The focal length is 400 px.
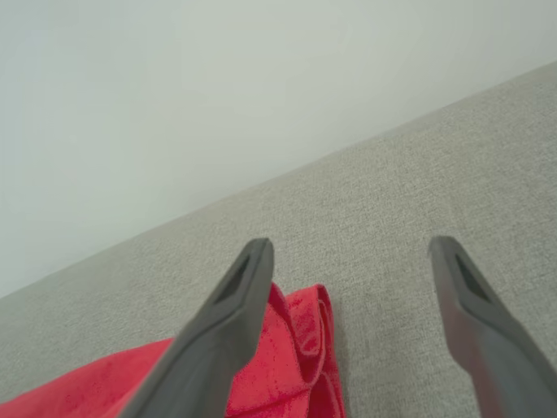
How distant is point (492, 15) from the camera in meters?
0.396

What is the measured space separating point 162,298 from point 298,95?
27.9cm

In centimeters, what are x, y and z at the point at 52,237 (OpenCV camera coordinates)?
(-32.9, 4.3, 63.8)

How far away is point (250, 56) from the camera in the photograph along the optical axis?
0.450 meters

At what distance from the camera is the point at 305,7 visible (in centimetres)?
41.4

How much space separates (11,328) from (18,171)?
0.259 metres

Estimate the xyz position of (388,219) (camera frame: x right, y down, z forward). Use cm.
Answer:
(7.2, 0.6, 25.3)

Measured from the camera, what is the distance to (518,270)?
18.2 centimetres

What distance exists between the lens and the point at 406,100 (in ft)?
1.510

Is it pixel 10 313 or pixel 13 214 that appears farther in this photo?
pixel 13 214

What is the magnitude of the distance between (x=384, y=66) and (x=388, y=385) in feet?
1.204

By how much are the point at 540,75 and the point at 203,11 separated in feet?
1.085

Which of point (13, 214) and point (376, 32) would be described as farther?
point (13, 214)

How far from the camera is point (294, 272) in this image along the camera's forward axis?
25.7 centimetres

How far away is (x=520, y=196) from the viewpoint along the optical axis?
21.6 centimetres

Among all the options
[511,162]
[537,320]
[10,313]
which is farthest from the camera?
[10,313]

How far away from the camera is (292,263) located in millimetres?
264

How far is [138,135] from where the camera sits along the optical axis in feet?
1.716

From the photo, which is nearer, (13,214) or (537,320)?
(537,320)

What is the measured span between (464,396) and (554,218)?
110 mm

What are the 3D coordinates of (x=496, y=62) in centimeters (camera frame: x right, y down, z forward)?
(24.6, -16.7, 42.3)

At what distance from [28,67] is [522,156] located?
1.673ft

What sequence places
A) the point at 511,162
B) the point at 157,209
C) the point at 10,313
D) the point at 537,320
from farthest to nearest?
the point at 157,209 → the point at 10,313 → the point at 511,162 → the point at 537,320
